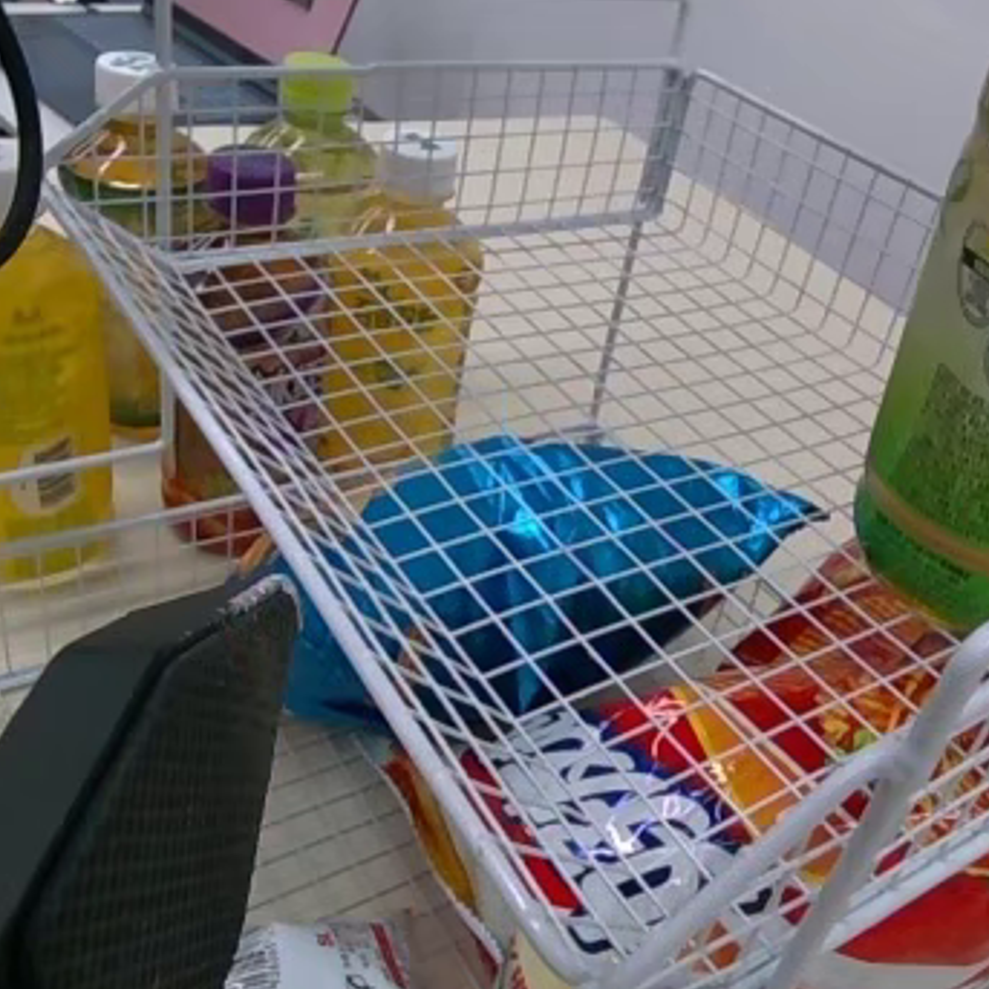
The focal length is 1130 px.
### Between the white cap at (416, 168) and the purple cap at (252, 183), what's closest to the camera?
That would be the purple cap.

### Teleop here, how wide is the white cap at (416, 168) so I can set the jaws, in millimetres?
Something like 27 mm.

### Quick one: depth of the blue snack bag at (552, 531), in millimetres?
Approximately 315 mm.

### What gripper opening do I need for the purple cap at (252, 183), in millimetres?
It's about 25 mm across.

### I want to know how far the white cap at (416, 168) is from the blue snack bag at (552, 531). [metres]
It's about 0.155 m.

